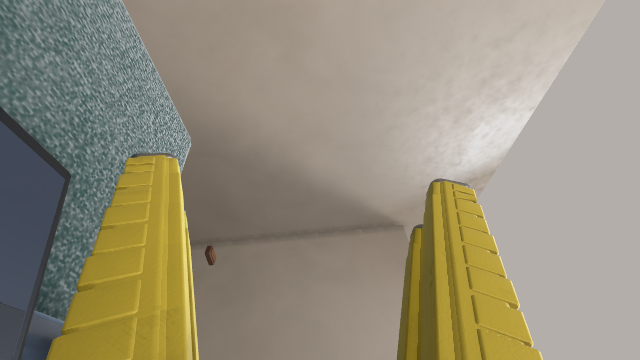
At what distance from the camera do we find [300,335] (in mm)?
1343

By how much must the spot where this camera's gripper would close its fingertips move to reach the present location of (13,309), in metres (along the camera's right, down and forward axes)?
(-0.166, 0.062, 0.009)

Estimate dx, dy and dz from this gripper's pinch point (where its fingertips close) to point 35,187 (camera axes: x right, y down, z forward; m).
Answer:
(-0.201, -0.006, 0.054)

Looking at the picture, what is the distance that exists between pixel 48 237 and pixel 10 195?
1.49 inches

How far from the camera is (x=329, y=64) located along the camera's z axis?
0.923m

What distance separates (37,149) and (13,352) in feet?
0.482

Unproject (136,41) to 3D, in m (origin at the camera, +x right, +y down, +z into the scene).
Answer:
(-0.256, -0.194, 0.382)

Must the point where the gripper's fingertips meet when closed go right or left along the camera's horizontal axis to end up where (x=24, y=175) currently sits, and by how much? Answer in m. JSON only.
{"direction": "left", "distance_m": 0.202}

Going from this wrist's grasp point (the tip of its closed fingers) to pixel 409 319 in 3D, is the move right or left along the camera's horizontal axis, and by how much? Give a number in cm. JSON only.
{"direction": "right", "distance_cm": 4.1}

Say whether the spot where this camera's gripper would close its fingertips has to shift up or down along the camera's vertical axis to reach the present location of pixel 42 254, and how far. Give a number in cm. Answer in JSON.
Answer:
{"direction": "down", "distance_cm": 4.0}

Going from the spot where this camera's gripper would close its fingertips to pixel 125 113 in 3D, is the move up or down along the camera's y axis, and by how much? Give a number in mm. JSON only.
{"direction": "up", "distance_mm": 96}

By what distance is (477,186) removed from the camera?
1.505 meters

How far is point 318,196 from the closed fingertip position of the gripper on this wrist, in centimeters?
130.8

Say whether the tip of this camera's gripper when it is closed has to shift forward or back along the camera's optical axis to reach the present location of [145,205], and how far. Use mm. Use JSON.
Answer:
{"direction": "back", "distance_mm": 55}

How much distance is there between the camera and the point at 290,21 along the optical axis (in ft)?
2.676

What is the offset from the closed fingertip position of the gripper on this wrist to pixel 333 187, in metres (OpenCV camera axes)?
(0.077, 0.027, 1.260)

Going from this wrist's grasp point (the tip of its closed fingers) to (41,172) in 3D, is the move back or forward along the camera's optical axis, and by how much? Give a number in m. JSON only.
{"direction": "forward", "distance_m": 0.065}

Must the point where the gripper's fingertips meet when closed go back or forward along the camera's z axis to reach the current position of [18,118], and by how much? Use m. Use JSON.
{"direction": "forward", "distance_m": 0.071}

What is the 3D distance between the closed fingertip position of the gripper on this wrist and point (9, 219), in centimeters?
19.0

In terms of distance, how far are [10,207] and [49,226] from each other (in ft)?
0.102
